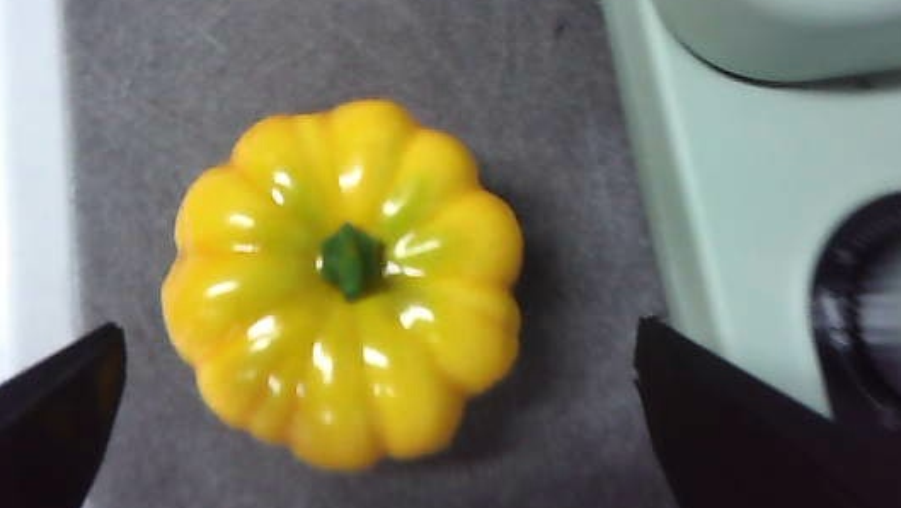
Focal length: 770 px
| object width the pumpkin located at x=344, y=283 | 7.3 cm |
